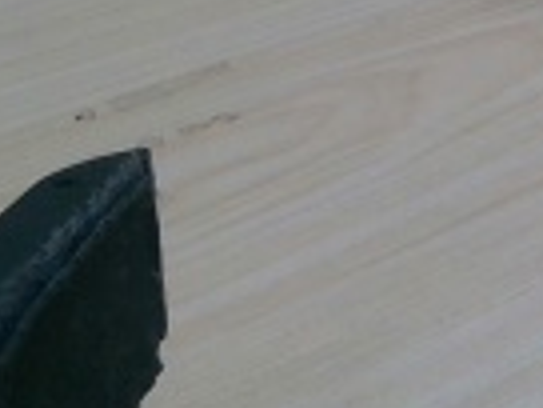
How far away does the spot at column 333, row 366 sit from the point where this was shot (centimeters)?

20.1 cm

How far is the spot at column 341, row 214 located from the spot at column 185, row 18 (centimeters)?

11.6 cm

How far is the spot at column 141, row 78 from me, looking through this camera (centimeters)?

29.1 cm

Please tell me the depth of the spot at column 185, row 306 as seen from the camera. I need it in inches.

8.7 in

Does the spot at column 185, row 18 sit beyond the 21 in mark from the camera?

no

